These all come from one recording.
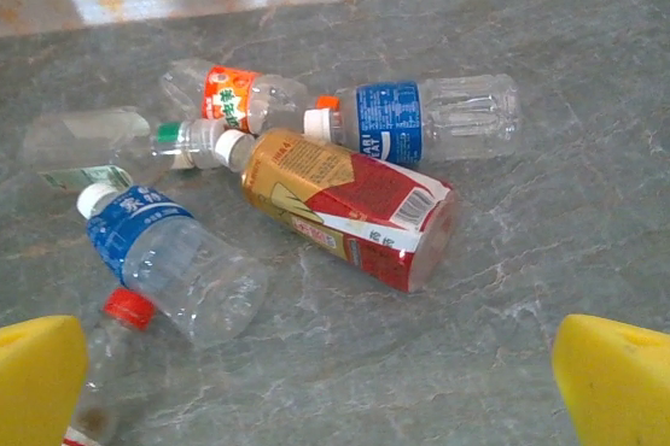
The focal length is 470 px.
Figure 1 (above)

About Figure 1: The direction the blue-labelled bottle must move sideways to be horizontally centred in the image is right.
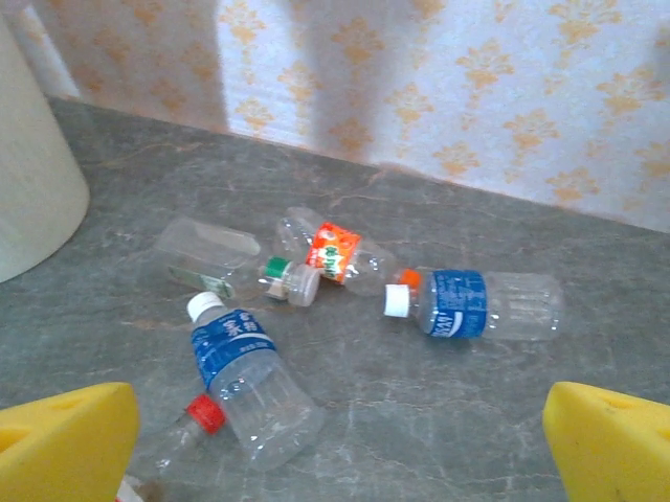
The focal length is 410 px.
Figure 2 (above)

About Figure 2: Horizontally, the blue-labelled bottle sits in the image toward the right.
